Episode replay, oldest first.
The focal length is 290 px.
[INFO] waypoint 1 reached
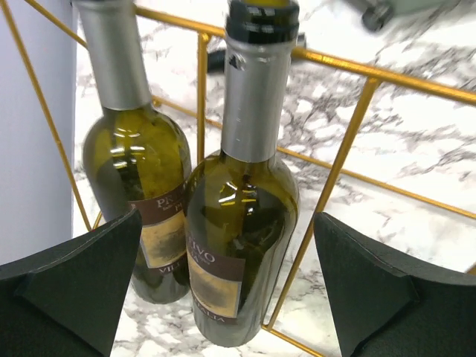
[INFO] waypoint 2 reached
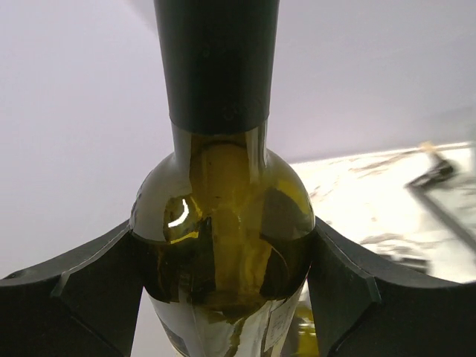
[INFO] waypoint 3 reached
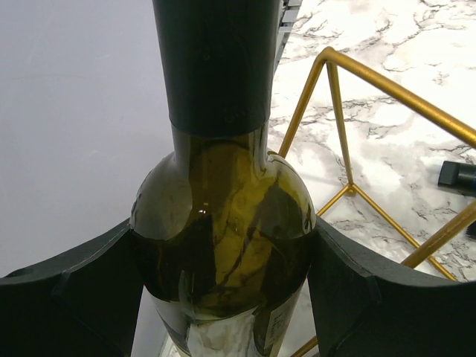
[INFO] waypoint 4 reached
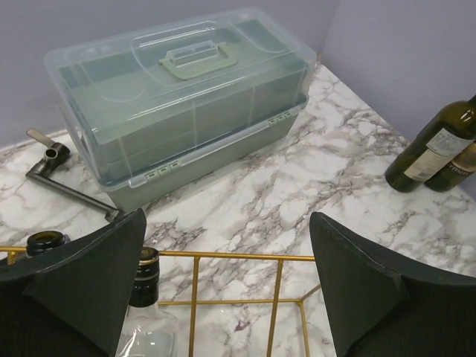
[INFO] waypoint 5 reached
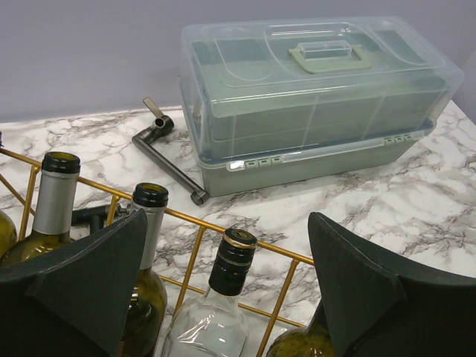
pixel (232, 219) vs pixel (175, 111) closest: pixel (232, 219)
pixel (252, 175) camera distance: 0.47m
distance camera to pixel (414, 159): 0.61m
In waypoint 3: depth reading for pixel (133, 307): 0.12m
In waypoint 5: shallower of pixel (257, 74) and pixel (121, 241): pixel (121, 241)
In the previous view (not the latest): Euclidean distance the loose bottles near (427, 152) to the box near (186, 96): 0.44m
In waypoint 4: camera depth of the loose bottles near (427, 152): 0.53m
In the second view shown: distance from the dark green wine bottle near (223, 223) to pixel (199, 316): 0.03m
